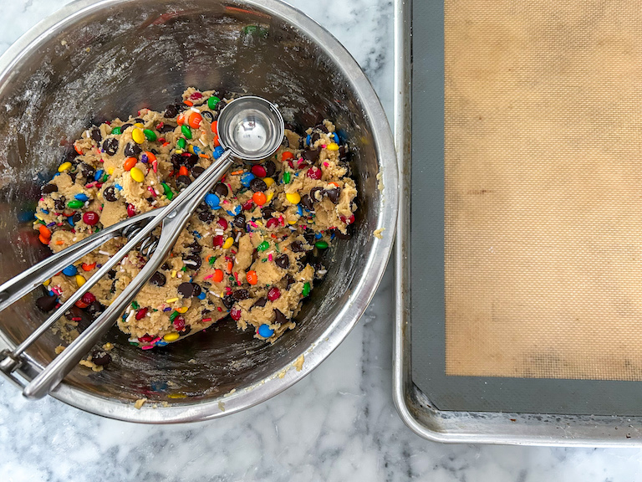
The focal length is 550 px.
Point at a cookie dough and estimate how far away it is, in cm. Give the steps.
Pixel: (217, 238)
Edges: (37, 218), (353, 221)
Apparent size = √((353 − 37)² + (221 − 218)²) = 316 px
Real size ≈ 20.5 cm
Distance = focal length × real size ÷ apparent size = 550 × 20.5 ÷ 316 = 35.7 cm
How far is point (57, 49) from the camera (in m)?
0.33
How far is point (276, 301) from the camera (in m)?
0.35
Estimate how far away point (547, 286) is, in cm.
37.8
